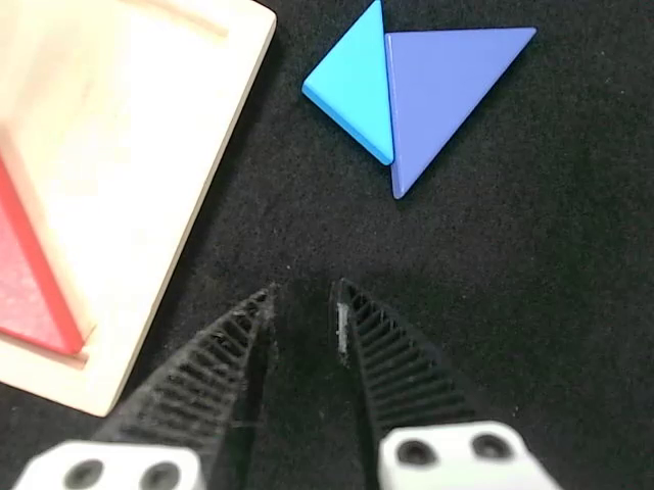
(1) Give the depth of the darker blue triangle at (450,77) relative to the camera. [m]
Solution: 0.142 m
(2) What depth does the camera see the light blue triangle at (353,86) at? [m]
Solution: 0.138 m
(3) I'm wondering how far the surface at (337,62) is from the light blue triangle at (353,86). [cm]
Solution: 0.8 cm
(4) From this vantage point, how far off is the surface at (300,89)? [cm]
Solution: 14.4 cm
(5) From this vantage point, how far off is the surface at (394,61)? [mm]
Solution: 140 mm
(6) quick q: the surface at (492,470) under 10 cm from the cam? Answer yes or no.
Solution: yes
